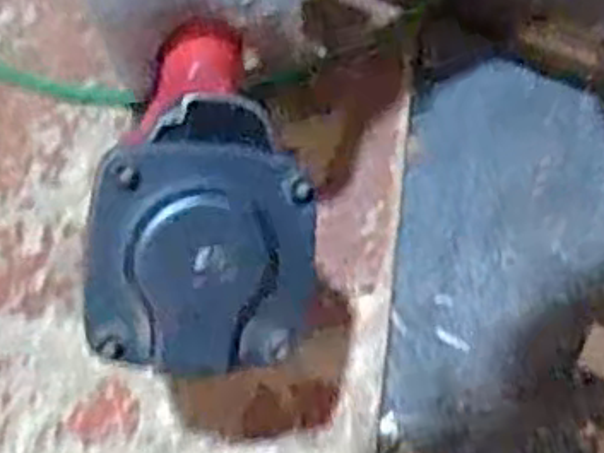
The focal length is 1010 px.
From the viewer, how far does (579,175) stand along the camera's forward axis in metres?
0.578

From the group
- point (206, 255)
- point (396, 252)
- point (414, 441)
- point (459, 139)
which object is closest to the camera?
point (206, 255)

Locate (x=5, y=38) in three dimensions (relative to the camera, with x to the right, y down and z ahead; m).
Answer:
(-0.187, -0.121, 0.675)

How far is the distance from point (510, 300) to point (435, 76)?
0.164m

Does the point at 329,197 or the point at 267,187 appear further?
the point at 329,197

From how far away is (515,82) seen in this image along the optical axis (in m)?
0.623

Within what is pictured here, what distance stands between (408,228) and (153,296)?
241 millimetres

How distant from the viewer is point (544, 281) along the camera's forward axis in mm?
537

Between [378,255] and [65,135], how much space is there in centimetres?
20.1

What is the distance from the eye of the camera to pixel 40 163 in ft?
1.966

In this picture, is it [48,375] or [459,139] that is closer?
[48,375]

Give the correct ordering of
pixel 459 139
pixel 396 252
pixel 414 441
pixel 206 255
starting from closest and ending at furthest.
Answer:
1. pixel 206 255
2. pixel 414 441
3. pixel 396 252
4. pixel 459 139

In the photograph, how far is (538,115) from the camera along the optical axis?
0.610 m

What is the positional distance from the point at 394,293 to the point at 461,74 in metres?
0.167

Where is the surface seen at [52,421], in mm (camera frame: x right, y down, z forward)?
(-116, 92, 501)

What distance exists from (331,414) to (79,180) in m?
0.207

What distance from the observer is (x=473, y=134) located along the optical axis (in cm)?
60.3

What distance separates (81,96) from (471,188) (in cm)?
24.1

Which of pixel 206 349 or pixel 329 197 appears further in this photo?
pixel 329 197

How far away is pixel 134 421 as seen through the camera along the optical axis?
49.2cm

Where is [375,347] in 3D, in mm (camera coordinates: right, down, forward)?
(37, 60, 503)

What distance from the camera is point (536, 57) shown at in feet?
2.089

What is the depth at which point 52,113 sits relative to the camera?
2.049 feet
